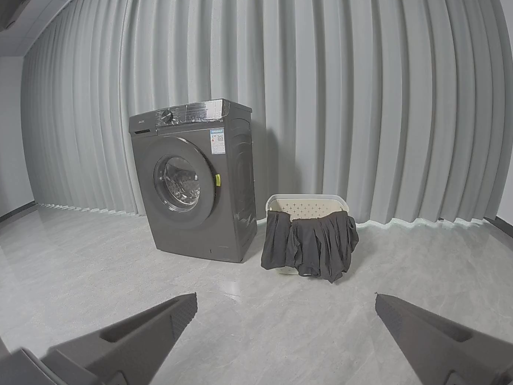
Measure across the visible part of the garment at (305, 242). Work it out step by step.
Physical size: about 40.3 cm
Opposite edges: (265, 237), (354, 249)
Size in the image = sqrt((354 - 265)^2 + (249 - 237)^2) = 90 px
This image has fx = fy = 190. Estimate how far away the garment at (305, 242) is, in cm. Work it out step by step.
Depth = focal length * physical size / size in the image = 190 * 40.3 / 90 = 85.1 cm
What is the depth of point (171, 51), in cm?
113.1
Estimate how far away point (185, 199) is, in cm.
102.6
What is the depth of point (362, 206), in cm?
137.7
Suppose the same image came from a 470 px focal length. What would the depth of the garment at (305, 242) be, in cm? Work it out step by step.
Depth = focal length * physical size / size in the image = 470 * 40.3 / 90 = 210.5 cm
